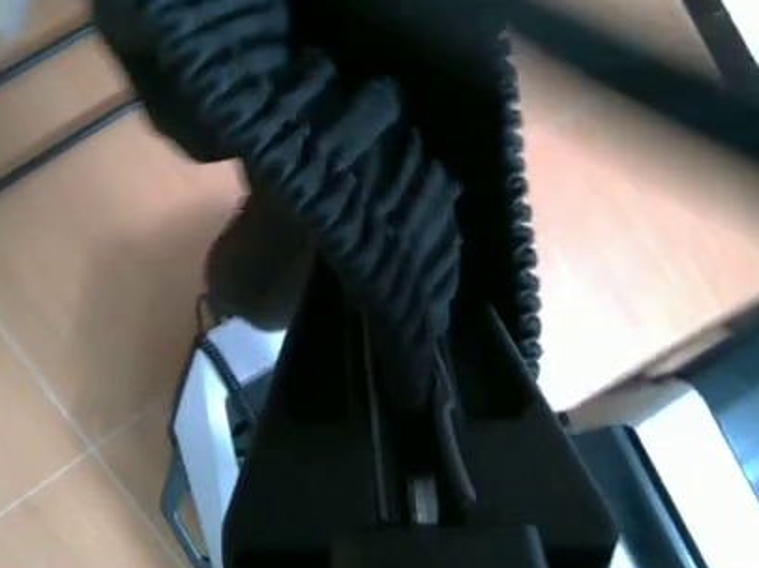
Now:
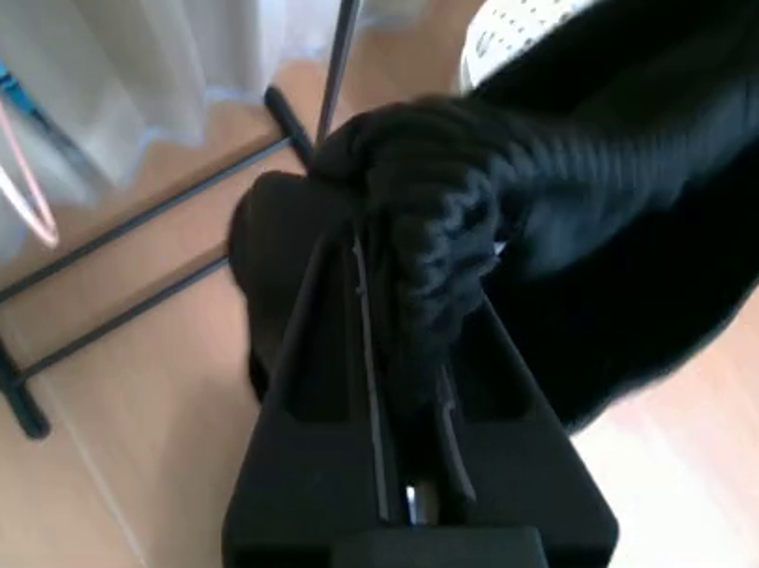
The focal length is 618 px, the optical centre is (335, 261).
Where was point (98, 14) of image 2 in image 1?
out of view
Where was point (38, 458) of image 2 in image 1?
out of view
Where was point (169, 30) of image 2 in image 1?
out of view
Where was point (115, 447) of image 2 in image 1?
[25, 308]
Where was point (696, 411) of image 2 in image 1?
[602, 247]
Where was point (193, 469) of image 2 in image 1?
[111, 326]
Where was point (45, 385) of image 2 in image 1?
out of view
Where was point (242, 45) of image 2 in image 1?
out of view
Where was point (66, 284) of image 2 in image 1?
out of view
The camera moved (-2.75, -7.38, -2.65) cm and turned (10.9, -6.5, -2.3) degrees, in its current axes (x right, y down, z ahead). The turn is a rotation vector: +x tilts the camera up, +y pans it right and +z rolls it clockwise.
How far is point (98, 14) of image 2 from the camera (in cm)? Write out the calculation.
In image 1: out of view, so can't triangulate
Depth ≈ 86.2 cm
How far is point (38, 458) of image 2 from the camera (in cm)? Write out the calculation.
In image 1: out of view, so can't triangulate
Depth ≈ 120.1 cm
